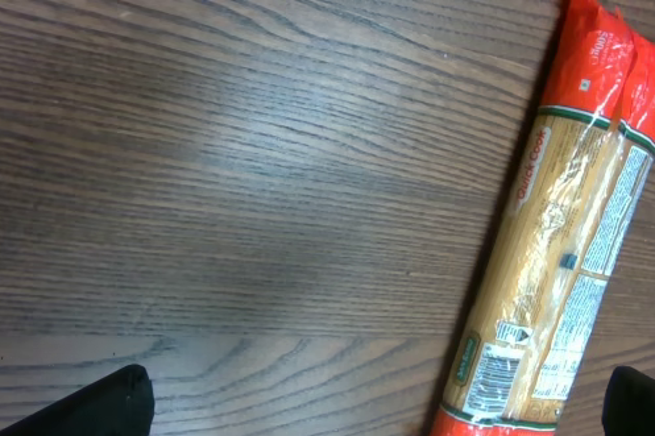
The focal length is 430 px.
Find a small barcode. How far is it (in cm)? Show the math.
Location: (497, 368)
Edges: (481, 415), (503, 348)
Span in the image = √((503 − 481)² + (415 − 348)²) = 71 px
Physical span ≈ 4.2 cm
Depth = focal length × physical span / span in the image = 430 × 4.2 / 71 = 25.4 cm
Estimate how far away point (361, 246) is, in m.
0.228
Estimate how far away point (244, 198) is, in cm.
20.1
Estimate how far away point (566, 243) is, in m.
0.236
